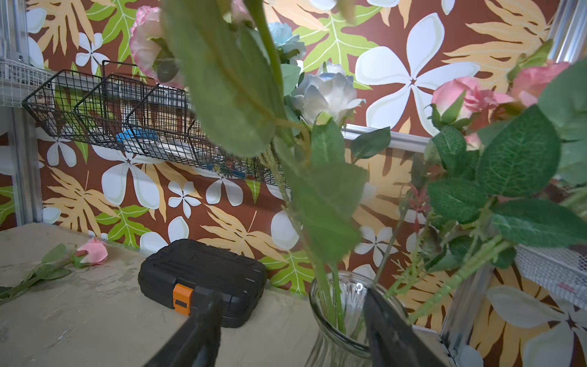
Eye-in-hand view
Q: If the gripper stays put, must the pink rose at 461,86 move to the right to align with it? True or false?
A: False.
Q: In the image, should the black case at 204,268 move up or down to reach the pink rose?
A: Up.
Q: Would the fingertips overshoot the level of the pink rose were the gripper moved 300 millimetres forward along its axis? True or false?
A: True.
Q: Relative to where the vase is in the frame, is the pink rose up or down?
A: Up.
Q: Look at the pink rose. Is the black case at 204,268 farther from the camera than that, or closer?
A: Farther.
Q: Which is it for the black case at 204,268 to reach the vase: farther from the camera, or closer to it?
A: Closer.
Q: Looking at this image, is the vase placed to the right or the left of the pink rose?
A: Left.
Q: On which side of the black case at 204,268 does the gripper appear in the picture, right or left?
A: Right.
